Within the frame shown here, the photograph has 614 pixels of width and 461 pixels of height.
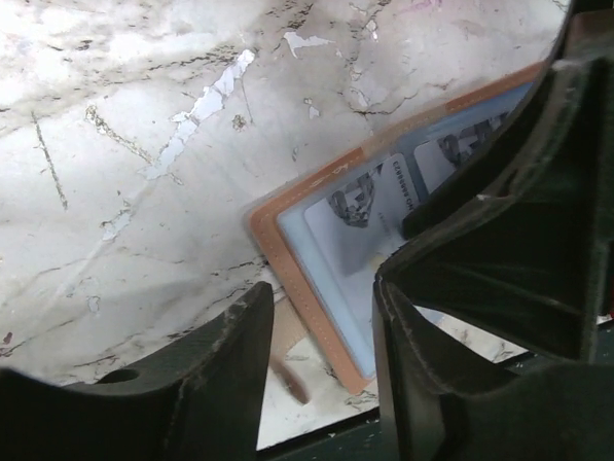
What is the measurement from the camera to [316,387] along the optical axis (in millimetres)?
211

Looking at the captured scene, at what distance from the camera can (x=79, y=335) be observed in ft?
0.55

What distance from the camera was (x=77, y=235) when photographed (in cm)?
16.2

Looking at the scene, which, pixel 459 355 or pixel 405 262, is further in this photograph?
pixel 405 262

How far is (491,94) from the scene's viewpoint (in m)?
0.21

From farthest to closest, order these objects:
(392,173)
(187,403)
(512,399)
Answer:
(392,173)
(187,403)
(512,399)

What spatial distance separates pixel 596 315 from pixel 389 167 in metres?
0.11

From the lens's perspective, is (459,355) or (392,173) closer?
(459,355)

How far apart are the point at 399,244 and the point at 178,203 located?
0.10 metres

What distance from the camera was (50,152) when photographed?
0.506 ft

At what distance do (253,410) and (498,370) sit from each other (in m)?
0.06

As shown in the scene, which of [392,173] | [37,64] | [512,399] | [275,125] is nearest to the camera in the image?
[512,399]

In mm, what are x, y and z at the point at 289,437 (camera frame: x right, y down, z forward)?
(-8, 99, 212)

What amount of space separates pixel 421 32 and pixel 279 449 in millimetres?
202

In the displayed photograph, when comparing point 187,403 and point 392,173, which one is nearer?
point 187,403

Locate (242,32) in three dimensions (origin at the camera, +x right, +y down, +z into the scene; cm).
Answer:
(-2.3, -7.3, 16.7)

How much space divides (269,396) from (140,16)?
6.28 inches

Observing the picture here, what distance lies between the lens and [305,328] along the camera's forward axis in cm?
20.3

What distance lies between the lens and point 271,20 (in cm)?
17.0

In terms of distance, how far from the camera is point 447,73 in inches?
7.93

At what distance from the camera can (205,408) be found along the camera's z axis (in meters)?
0.07

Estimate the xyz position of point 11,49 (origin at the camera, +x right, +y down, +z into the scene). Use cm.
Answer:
(-9.0, -5.5, 14.5)

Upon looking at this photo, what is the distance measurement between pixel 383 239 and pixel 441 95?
0.237 feet
